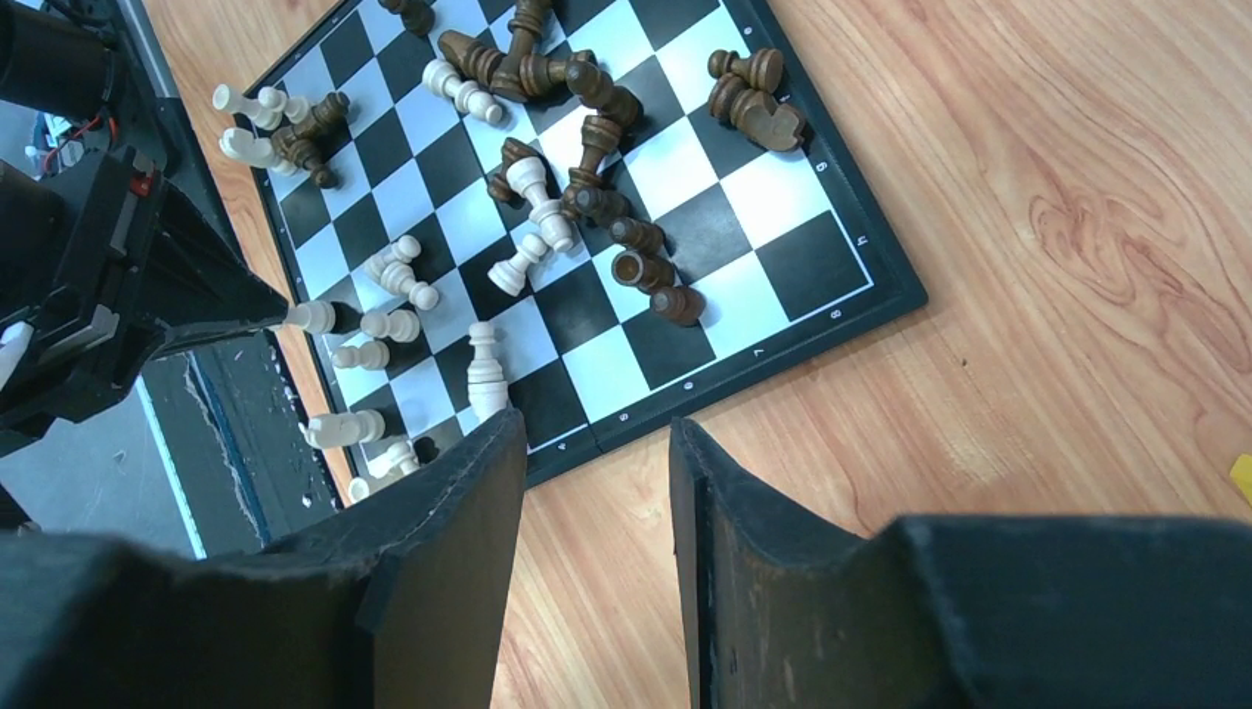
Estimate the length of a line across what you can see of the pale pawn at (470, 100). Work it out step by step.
Physical size ≈ 4.5 cm
Endpoints: (425, 66), (501, 123)
Apparent size = √((501 - 425)² + (123 - 66)²) = 95 px
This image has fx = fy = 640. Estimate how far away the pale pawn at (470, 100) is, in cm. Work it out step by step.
Depth = focal length · physical size / apparent size = 640 · 4.5 / 95 = 30.3 cm
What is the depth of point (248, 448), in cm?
39.2
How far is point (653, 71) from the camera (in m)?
0.26
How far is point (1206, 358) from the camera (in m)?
0.20
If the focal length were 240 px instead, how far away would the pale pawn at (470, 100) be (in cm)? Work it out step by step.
Depth = focal length · physical size / apparent size = 240 · 4.5 / 95 = 11.4 cm
